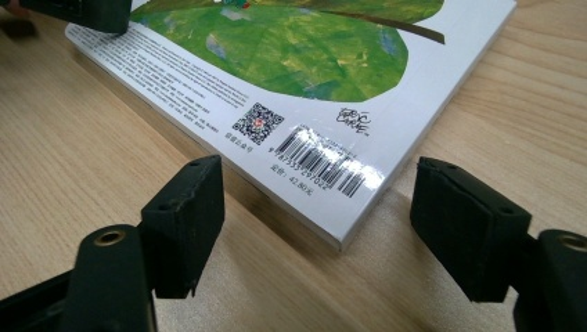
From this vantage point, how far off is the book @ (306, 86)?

Its depth is about 10.5 centimetres.

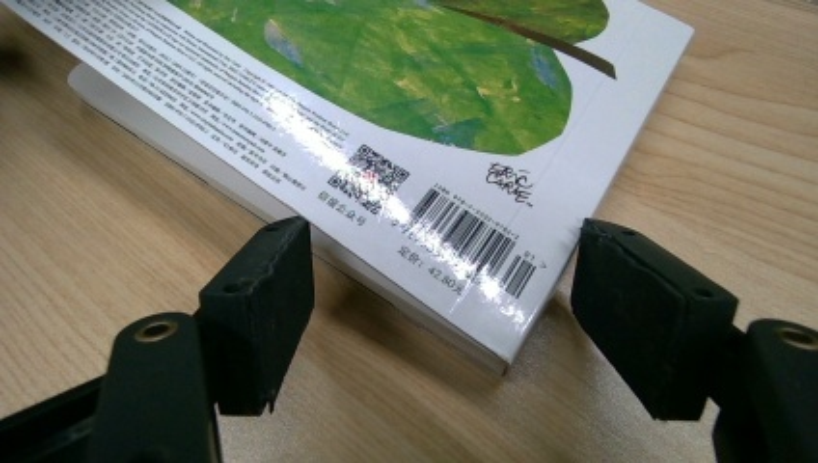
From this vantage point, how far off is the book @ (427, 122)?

Its depth is about 11.0 centimetres.

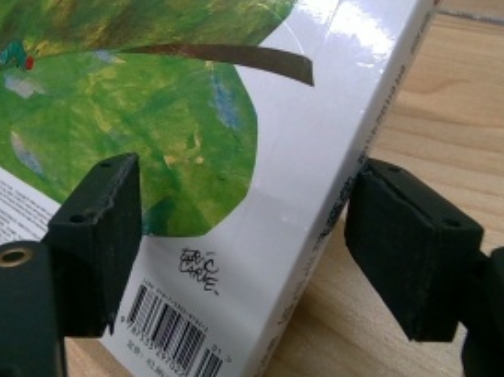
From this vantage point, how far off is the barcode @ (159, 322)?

Its depth is about 9.4 centimetres.

